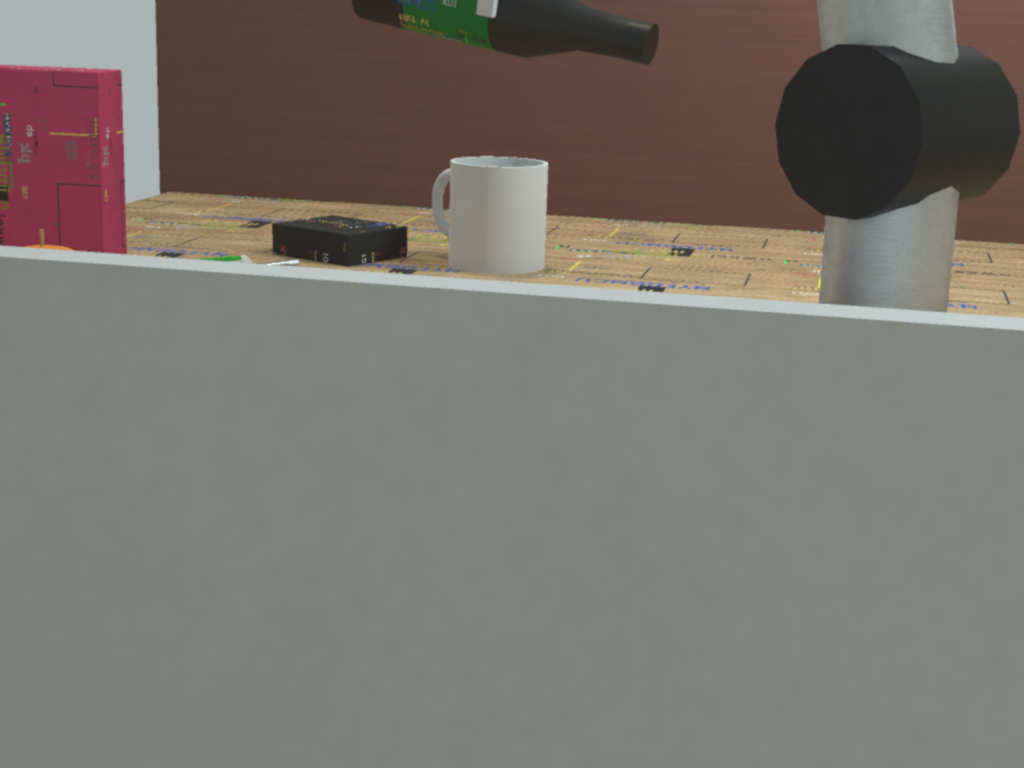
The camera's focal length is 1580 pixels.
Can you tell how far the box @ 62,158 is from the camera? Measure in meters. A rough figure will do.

Roughly 1.06 metres.

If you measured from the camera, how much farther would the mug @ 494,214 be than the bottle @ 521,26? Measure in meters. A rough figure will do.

Roughly 0.20 metres.

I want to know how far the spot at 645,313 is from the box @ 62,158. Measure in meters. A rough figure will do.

Roughly 0.68 metres.

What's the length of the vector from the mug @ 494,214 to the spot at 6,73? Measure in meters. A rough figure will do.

Roughly 0.43 metres.

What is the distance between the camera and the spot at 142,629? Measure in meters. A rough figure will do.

Roughly 0.56 metres.

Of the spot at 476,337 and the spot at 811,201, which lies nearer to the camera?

The spot at 476,337.

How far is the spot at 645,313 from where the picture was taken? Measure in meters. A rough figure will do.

Roughly 0.49 metres.

